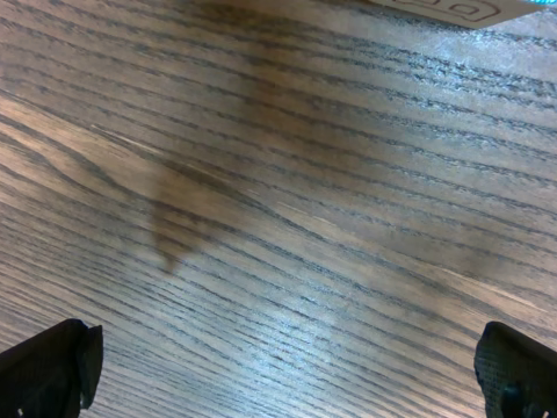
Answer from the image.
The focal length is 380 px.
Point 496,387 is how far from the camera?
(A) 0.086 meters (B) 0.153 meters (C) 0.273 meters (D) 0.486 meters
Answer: A
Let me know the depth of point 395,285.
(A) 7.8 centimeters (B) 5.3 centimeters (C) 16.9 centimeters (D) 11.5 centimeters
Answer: D
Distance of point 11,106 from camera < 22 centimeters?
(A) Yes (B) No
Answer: A
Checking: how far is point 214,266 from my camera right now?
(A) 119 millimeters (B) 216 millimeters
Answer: A
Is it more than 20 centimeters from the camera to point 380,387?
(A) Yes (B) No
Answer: B
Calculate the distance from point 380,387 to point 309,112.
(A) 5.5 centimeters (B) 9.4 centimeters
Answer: B
